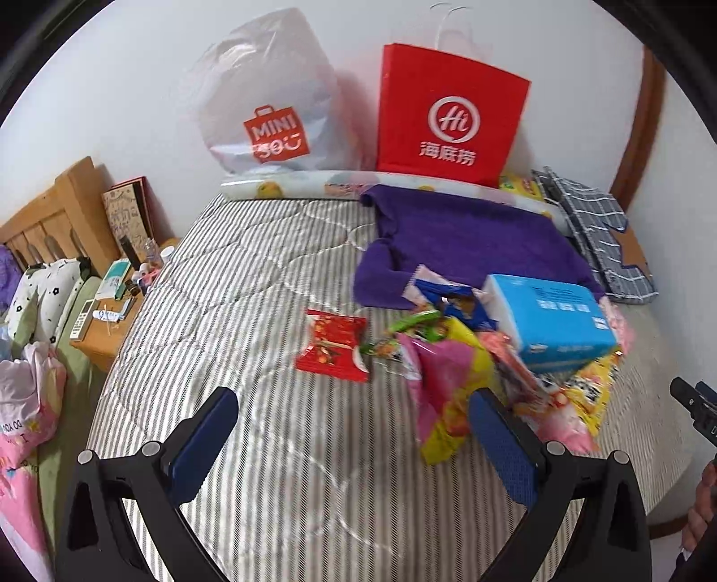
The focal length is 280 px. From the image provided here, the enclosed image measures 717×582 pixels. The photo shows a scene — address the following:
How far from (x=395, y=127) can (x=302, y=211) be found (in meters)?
0.20

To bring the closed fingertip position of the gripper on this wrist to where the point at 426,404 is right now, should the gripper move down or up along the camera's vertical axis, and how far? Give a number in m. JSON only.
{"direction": "down", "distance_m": 0.027}

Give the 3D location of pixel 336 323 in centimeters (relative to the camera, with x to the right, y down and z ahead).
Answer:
(-1.5, 1.0, 23.4)

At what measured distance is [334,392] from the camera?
21.4 centimetres

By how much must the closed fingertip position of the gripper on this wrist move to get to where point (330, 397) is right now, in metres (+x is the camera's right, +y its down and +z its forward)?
(-0.018, 0.034, 0.081)

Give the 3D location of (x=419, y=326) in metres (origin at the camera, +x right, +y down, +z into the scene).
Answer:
(0.047, 0.011, 0.195)

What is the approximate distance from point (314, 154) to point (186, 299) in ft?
0.92

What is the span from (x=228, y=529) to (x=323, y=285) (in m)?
0.25

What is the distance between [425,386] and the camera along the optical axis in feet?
0.56

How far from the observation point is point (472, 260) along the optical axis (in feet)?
1.09

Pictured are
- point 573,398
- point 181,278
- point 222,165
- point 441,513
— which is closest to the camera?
point 441,513

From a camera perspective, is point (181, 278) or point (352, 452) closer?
point (352, 452)

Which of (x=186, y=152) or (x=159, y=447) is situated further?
(x=186, y=152)

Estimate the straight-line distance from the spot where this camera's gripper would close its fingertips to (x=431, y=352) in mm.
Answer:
64

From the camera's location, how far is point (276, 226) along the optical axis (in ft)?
1.19

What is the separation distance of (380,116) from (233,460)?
1.658 ft

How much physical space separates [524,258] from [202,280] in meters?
0.44

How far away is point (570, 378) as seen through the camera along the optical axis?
0.675ft

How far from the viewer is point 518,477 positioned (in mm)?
62

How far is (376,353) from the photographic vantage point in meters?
0.23

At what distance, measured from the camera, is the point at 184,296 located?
274 millimetres

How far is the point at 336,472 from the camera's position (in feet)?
0.56

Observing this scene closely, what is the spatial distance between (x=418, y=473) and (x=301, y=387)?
0.12 meters

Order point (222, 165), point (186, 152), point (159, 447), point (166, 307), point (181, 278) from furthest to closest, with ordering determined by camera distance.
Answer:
point (186, 152) > point (222, 165) > point (181, 278) > point (166, 307) > point (159, 447)

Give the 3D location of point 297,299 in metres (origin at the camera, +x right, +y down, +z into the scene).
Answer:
(-0.058, -0.012, 0.279)

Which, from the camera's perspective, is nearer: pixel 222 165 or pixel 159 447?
pixel 159 447

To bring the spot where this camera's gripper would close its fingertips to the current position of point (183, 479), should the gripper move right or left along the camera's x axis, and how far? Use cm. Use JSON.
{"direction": "left", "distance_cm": 5.0}
